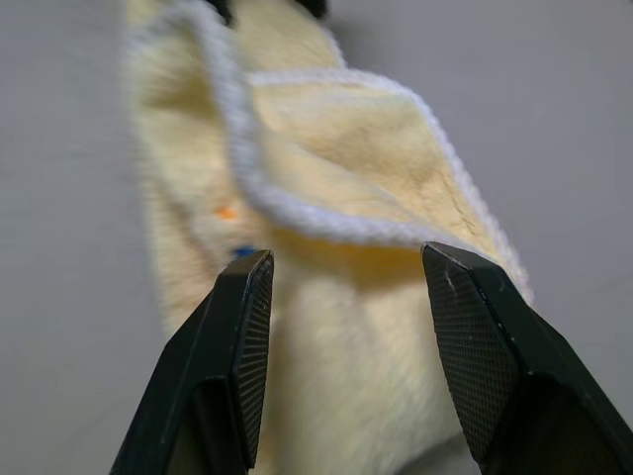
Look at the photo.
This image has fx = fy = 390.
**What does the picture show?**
A pale yellow cloth with white edging lies folded on a grey surface, with two black gripper fingers in front of it.

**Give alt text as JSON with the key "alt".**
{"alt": "Black gripper fingers over a pale yellow cloth with white trim on a grey surface"}

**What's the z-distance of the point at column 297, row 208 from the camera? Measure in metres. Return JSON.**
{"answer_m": 0.104}

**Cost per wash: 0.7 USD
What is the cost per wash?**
0.7 USD

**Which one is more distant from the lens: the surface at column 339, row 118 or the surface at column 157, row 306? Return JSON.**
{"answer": "surface at column 339, row 118"}

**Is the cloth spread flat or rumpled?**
Rumpled and folded over

